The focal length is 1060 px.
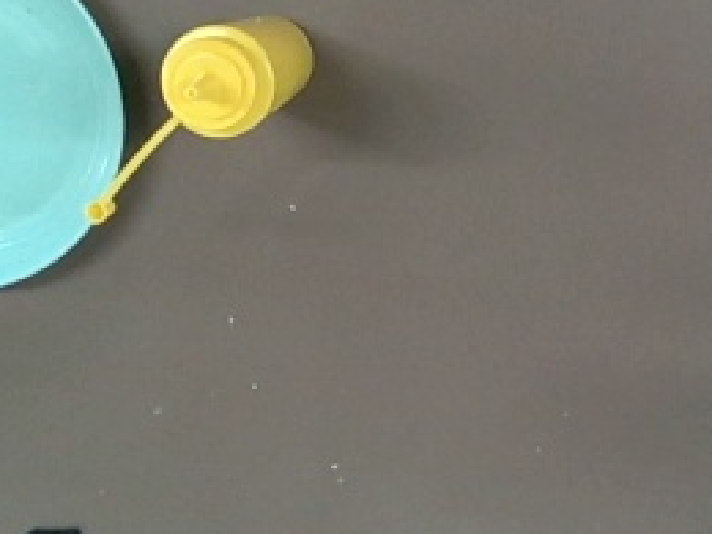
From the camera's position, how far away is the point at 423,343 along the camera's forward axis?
0.62m

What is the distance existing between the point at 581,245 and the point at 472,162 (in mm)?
78

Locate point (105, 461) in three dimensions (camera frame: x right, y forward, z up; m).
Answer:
(-0.146, 0.660, -0.114)

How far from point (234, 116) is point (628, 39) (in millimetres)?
237

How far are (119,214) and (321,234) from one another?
11.5 centimetres

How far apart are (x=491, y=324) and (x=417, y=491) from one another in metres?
0.11

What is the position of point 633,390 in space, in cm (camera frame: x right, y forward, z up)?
(16.3, 61.3, -7.2)

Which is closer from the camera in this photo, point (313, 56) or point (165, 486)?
point (313, 56)

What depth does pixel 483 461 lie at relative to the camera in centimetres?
63.5

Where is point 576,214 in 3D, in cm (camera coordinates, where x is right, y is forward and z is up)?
(12.5, 58.8, 3.0)

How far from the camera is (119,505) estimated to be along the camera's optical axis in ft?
2.19

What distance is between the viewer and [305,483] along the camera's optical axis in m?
0.65

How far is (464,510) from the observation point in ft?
2.12

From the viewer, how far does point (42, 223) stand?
0.61 meters

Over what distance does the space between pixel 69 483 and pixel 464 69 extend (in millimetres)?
341

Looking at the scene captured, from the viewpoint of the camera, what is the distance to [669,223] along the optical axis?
0.58 meters

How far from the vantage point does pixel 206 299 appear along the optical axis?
0.63 meters

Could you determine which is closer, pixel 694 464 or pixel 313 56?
pixel 313 56

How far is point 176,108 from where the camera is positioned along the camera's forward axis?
1.464 feet

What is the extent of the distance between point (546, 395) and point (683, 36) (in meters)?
0.22

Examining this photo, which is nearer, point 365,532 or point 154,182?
point 154,182
